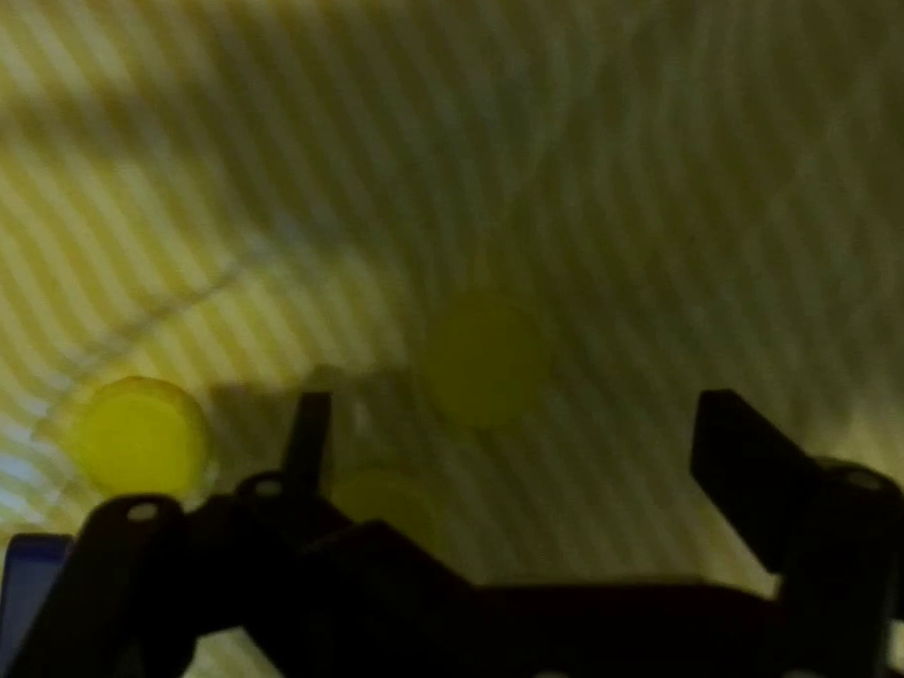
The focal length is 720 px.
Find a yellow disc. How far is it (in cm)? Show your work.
Pixel: (138, 438)
Edges: (69, 430), (209, 442)
Apparent size = √((209 - 69)² + (442 - 430)²) = 141 px
Actual size ≈ 3.3 cm
Depth = focal length · actual size / apparent size = 720 · 3.3 / 141 = 16.9 cm
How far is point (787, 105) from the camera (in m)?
0.152
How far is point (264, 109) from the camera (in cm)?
14.9
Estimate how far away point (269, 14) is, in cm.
14.4
